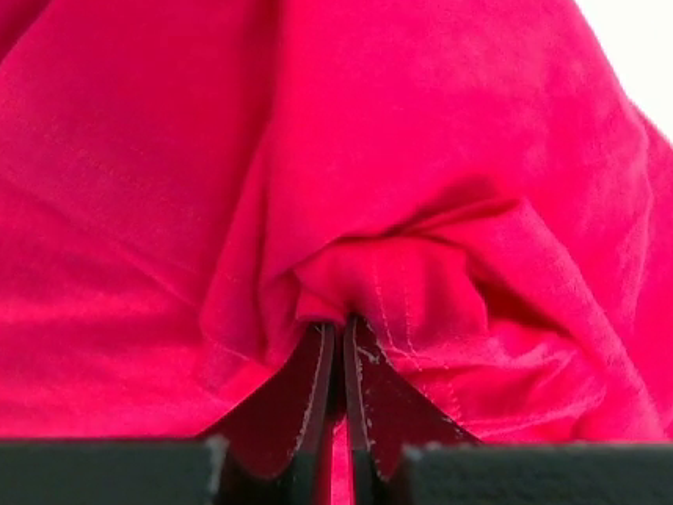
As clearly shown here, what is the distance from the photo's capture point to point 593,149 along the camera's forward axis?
0.165m

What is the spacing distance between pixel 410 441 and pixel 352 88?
3.65 inches

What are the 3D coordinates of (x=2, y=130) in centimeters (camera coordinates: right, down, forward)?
(-7.7, -2.8, 14.3)

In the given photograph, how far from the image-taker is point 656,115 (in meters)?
0.169

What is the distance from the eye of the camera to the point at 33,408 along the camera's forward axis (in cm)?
16.2

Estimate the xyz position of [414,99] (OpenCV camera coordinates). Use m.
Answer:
(0.019, -0.037, 0.148)

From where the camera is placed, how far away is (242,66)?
0.148m

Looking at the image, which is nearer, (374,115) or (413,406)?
(413,406)

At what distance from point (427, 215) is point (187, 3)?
0.251 feet

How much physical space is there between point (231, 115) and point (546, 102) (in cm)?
8.1

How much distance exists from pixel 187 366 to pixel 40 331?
3.8cm

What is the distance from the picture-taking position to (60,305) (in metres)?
0.155

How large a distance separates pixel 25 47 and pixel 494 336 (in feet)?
0.440

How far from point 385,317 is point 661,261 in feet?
0.320

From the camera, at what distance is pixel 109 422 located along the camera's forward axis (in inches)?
6.57

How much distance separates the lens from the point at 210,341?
16.0cm

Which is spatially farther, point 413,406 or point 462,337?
point 462,337

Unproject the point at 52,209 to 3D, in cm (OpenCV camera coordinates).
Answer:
(-6.9, -1.0, 15.0)

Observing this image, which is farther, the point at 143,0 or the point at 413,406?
the point at 143,0

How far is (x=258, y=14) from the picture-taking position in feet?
0.475

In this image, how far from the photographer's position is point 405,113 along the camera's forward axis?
14.9 cm
